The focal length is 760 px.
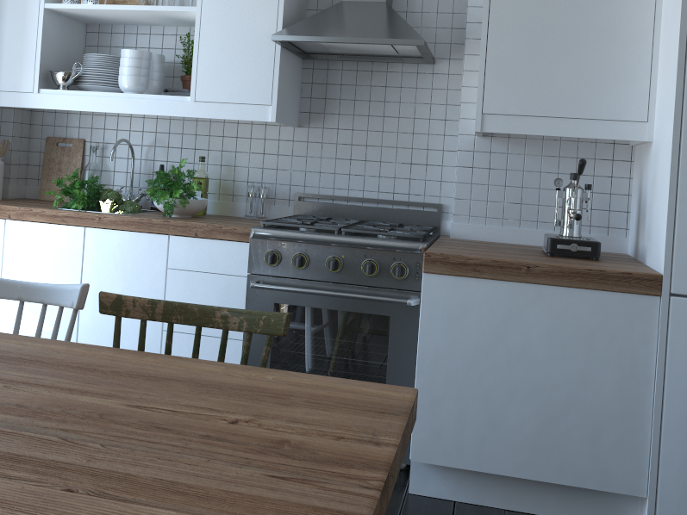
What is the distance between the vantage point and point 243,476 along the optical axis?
111cm

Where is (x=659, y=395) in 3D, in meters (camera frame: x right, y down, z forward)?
(1.03, 0.45, 2.59)

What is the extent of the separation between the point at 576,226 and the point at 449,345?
726 millimetres

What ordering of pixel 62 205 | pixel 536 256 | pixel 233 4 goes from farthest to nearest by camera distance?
pixel 62 205, pixel 233 4, pixel 536 256

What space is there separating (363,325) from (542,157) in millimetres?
1079

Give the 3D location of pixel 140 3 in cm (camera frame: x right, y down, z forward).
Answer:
(-93, -116, 333)

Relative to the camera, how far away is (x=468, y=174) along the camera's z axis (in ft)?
10.9

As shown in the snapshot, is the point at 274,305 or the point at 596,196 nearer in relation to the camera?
the point at 274,305

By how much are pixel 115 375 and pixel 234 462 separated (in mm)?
472

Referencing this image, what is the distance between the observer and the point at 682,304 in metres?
2.54

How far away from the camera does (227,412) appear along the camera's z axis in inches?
53.9

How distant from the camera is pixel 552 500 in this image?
9.09 ft

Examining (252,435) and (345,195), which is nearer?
(252,435)

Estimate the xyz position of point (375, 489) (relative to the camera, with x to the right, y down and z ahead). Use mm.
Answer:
(44, 320, 1108)

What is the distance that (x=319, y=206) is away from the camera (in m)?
3.60

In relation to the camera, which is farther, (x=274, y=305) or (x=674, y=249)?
(x=274, y=305)

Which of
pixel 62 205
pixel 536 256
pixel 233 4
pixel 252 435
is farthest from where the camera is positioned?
pixel 62 205

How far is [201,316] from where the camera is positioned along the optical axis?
179cm

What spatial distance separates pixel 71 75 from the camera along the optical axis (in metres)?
3.43

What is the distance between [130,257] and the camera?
3287 mm

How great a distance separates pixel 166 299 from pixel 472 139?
1.49 m

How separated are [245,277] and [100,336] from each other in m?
0.72

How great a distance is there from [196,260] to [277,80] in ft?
2.77
